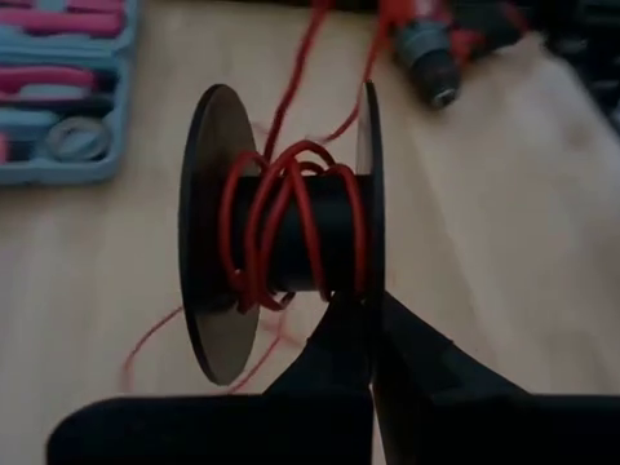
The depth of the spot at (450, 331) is 291 millimetres.
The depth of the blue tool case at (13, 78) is 332 millimetres.
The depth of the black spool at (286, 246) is 109 millimetres.
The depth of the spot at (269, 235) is 107 millimetres.
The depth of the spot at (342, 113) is 402 millimetres.
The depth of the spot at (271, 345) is 269 millimetres.
